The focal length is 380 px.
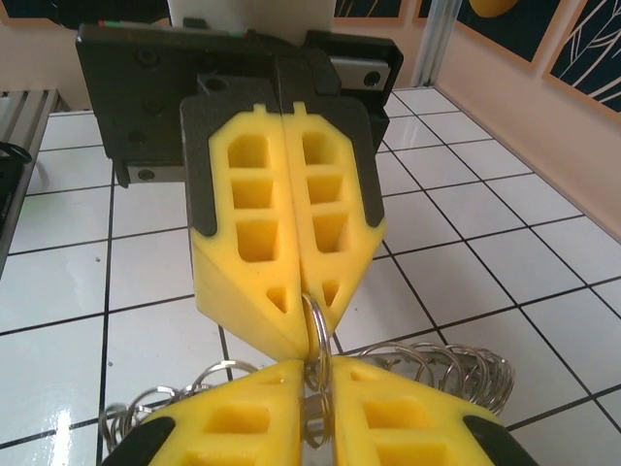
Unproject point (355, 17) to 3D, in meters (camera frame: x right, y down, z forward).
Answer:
(0.086, -0.416, 0.723)

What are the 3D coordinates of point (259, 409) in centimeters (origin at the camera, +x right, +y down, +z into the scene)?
(-0.9, 3.2, 7.0)

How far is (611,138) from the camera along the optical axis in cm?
50.8

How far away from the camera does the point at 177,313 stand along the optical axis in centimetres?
36.3

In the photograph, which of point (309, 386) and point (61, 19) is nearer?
point (309, 386)

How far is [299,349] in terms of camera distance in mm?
88

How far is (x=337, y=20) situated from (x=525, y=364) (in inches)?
25.76

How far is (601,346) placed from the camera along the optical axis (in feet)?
1.223

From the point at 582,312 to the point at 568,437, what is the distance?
0.147 meters

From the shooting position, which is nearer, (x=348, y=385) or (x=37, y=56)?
(x=348, y=385)

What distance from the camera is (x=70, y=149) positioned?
533 millimetres

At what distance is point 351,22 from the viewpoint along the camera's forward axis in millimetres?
726

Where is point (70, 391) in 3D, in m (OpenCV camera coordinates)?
(-0.192, 0.124, 0.303)

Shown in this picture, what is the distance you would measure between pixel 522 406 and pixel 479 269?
154 millimetres

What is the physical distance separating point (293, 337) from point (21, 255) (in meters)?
0.428

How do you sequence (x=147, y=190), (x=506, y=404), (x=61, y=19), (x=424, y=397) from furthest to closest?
1. (x=147, y=190)
2. (x=506, y=404)
3. (x=61, y=19)
4. (x=424, y=397)

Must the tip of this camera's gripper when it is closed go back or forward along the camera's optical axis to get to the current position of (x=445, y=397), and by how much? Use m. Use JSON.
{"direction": "back", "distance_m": 0.024}

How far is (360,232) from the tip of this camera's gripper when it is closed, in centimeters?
3.8

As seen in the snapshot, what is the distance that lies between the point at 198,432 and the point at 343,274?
0.161ft

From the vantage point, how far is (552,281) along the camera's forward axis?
1.408 ft

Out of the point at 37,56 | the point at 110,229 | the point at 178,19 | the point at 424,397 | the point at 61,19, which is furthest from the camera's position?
the point at 37,56

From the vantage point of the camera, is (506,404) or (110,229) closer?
(506,404)

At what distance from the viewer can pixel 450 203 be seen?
20.30 inches

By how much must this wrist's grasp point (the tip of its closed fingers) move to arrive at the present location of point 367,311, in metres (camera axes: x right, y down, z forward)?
(0.055, 0.039, 0.288)

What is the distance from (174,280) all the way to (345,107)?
12.81 inches

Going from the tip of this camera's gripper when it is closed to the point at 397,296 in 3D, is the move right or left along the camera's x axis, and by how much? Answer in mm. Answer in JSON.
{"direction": "right", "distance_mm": 88}

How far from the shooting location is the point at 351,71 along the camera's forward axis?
0.438 ft
